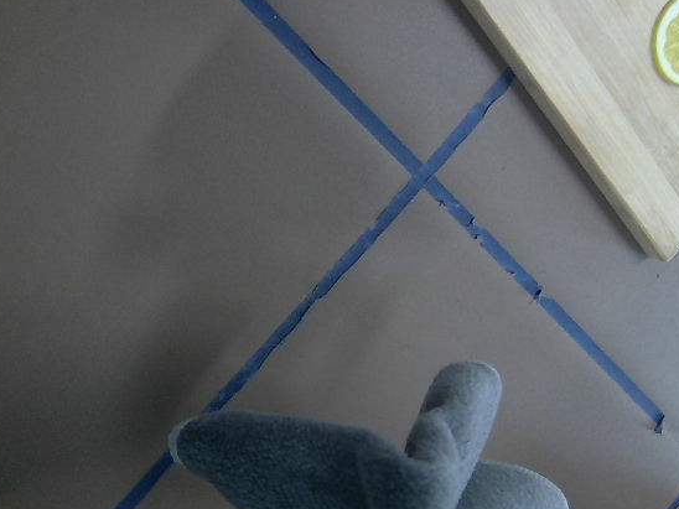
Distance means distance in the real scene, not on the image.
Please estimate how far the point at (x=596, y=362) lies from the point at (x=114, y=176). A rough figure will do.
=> 0.36 meters
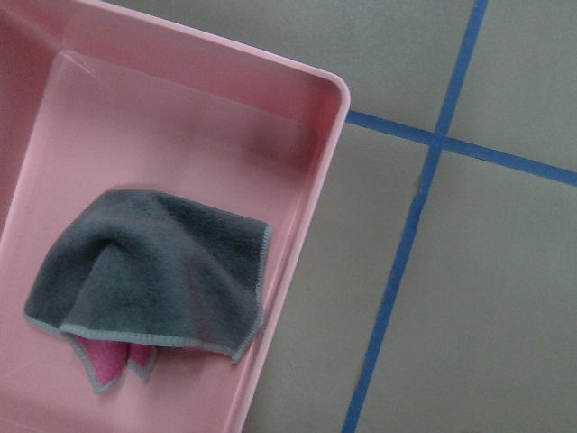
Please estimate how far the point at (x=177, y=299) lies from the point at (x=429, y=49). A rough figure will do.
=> 0.26 meters
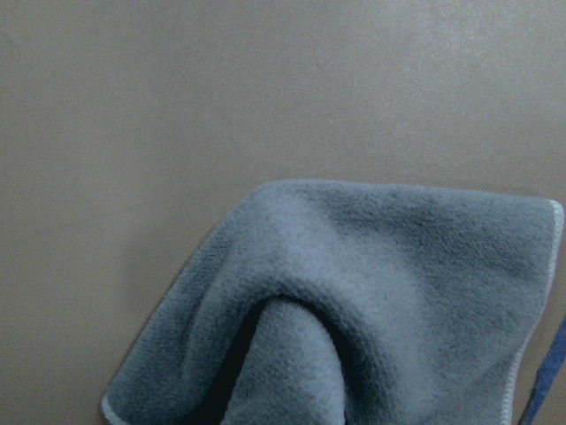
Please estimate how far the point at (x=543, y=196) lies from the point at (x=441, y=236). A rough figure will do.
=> 0.06 meters
